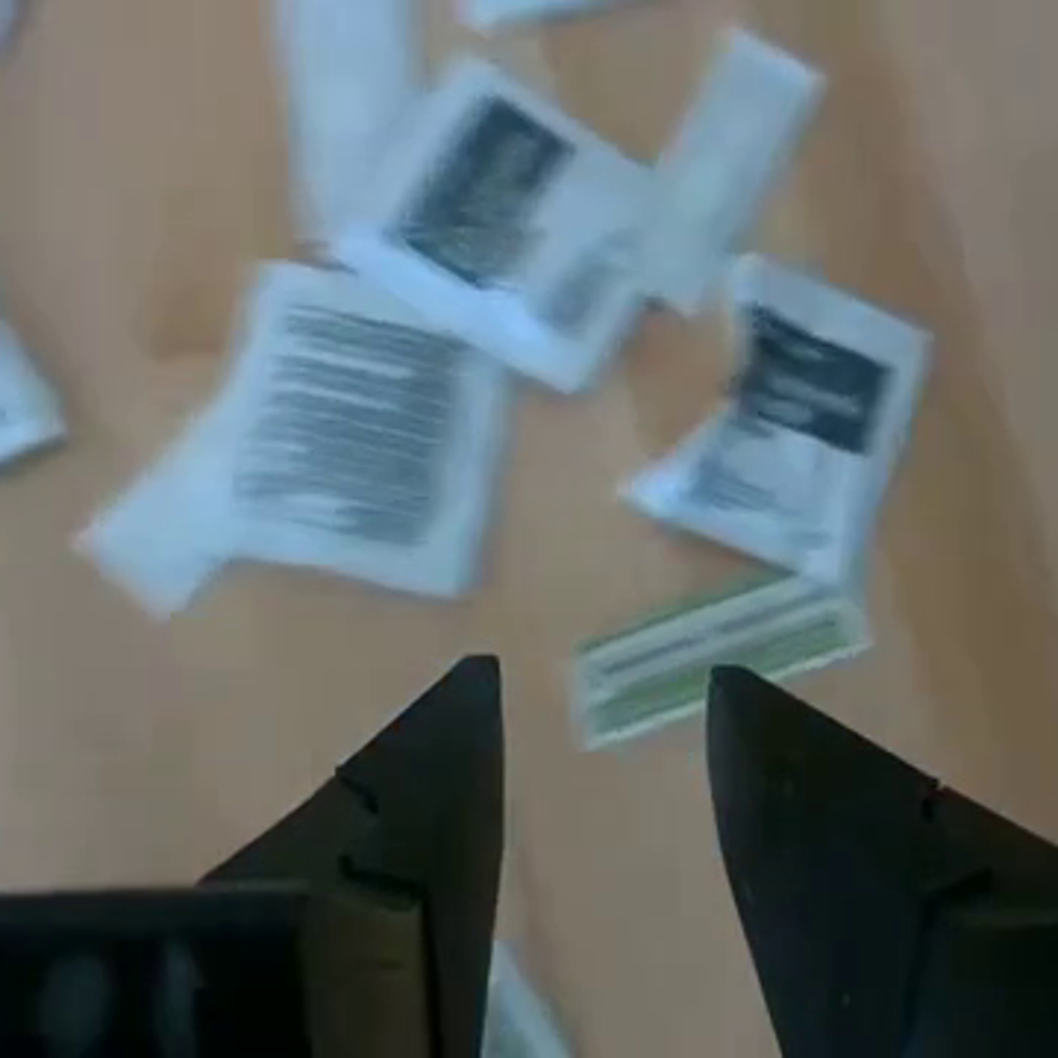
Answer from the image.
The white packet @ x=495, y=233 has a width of 5.8 cm.
